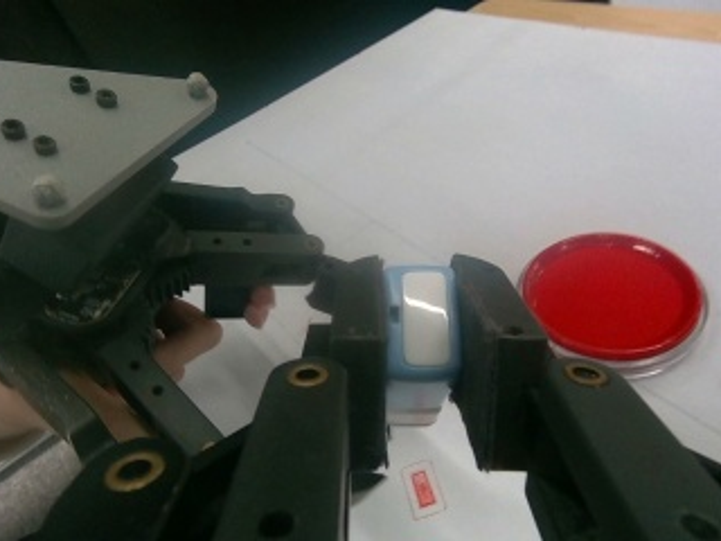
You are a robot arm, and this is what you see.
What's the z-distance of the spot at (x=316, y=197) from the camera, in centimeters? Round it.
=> It's roughly 37 centimeters from the lens.
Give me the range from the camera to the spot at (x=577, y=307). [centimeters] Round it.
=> It's 22 centimeters away.
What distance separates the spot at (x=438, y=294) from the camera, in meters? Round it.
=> Its depth is about 0.09 meters.
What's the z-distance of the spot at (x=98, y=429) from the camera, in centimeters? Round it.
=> Maybe 12 centimeters.
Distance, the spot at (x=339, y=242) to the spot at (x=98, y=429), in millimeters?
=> It comes to 213 millimeters.
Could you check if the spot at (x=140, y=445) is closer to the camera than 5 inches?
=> yes
